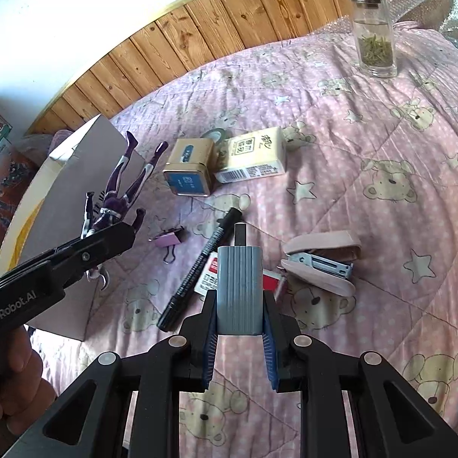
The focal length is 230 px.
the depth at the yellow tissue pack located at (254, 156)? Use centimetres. Around 22.5 centimetres.
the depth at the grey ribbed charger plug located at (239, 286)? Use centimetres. Around 10.4 centimetres.
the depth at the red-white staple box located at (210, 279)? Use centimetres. Around 18.8 centimetres.
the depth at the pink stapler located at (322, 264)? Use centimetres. Around 15.6 centimetres.
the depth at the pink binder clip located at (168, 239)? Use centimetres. Around 24.0 centimetres.
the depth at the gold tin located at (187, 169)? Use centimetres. Around 22.6 centimetres.
